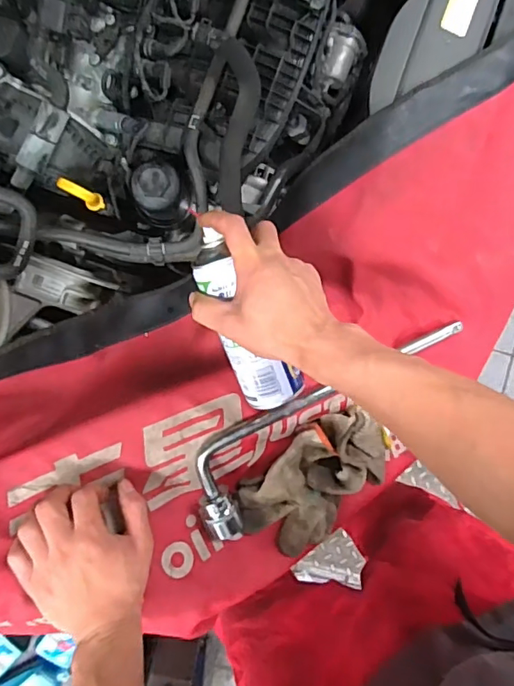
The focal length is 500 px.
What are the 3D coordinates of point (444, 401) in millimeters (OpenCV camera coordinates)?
(145, 43, 390)

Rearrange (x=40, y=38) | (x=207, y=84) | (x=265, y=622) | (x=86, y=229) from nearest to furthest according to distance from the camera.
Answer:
(x=40, y=38) < (x=207, y=84) < (x=86, y=229) < (x=265, y=622)

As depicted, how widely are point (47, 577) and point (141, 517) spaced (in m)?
0.09

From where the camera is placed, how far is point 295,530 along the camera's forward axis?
0.58 metres

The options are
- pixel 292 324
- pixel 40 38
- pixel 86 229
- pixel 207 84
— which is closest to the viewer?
pixel 292 324

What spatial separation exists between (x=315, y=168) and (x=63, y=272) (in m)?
0.32

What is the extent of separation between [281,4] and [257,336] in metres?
0.40

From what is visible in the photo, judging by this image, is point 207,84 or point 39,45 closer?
point 39,45

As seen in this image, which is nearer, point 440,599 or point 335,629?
point 440,599

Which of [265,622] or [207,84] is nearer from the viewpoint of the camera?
[207,84]

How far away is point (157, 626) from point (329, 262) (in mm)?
426

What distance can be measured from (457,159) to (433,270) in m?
0.13

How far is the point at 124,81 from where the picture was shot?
0.52 meters

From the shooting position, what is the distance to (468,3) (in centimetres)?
52.6

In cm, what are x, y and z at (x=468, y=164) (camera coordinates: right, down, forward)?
(24.9, -21.0, 56.9)

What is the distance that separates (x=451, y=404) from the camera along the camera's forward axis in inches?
15.18

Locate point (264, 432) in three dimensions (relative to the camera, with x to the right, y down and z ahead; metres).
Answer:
(0.010, 0.101, 0.594)

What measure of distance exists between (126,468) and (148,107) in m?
0.41

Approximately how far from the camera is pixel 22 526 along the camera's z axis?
50.2 centimetres

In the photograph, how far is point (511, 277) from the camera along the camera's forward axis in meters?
0.61

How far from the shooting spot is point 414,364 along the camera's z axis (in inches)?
15.94

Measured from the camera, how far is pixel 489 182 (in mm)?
582

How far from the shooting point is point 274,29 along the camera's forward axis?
0.55 meters
